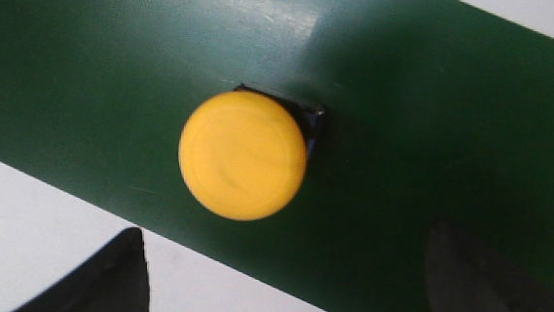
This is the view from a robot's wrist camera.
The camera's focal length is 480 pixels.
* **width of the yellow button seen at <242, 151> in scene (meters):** 0.04
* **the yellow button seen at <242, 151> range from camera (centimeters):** 14
